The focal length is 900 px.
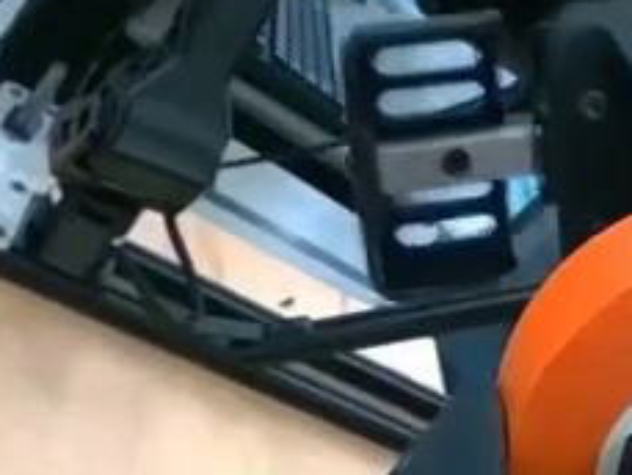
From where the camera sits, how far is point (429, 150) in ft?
0.585

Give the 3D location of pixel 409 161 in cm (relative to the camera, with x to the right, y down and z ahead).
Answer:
(1.9, -1.5, 17.9)

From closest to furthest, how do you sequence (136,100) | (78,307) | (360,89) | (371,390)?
(360,89)
(136,100)
(78,307)
(371,390)

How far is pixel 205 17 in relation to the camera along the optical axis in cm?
54.3

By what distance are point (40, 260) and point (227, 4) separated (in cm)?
20.7

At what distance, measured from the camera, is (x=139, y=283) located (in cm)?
64.6

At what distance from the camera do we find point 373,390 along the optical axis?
2.439 ft

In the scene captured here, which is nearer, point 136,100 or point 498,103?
point 498,103

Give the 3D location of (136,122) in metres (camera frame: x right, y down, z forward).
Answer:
(-0.103, -0.067, 0.554)

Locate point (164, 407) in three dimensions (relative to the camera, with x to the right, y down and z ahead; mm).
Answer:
(-96, 111, 602)

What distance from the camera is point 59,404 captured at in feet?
1.824

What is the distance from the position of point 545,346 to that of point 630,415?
0.011 m

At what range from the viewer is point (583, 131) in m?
0.163

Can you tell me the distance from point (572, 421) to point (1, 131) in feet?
2.111

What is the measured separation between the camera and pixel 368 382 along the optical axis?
2.439 feet

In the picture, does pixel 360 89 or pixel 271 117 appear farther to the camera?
pixel 271 117

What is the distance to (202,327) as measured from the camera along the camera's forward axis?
2.138 ft

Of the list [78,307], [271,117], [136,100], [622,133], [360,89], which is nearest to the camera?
[622,133]

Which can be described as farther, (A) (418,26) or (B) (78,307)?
(B) (78,307)

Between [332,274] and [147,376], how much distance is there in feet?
0.899

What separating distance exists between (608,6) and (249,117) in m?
0.716

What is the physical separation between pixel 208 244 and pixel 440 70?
0.601m

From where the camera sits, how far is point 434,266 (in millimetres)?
192
